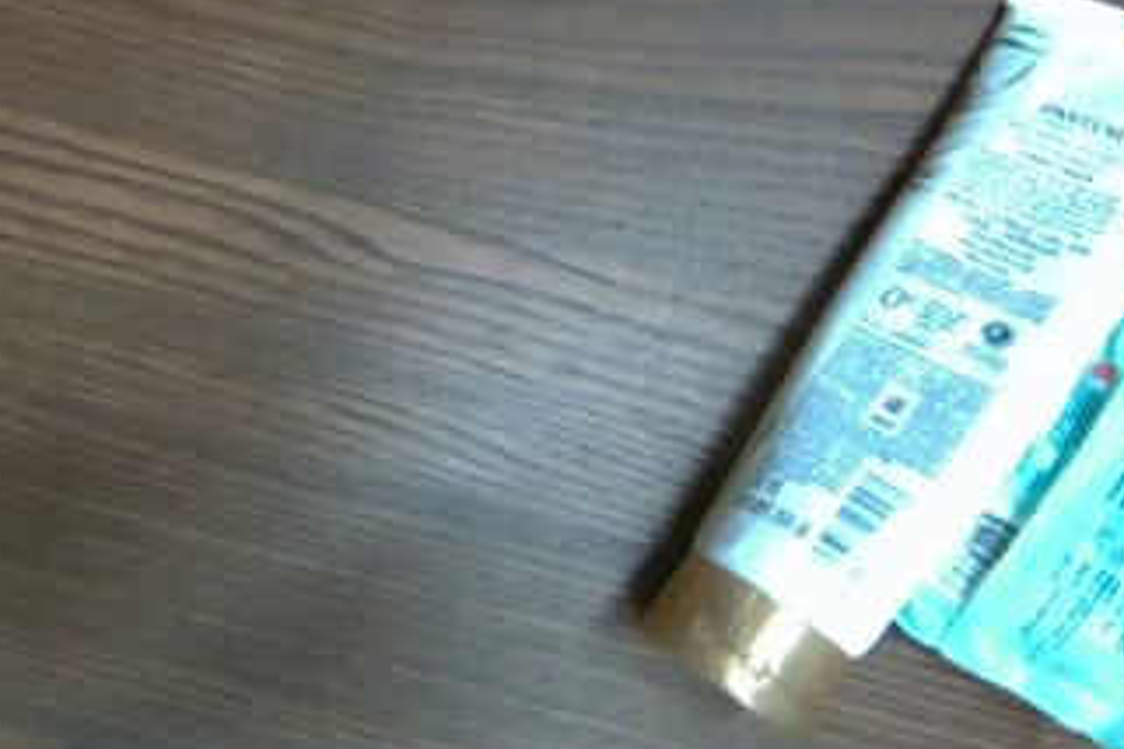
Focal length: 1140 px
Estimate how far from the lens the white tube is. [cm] Roughly 28.9 cm.
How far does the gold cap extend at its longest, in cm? Roughly 4.6 cm.
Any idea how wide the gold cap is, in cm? Roughly 2.3 cm.
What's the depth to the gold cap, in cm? Roughly 27.7 cm.
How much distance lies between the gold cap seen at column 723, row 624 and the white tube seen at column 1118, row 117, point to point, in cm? Roughly 16.6 cm.
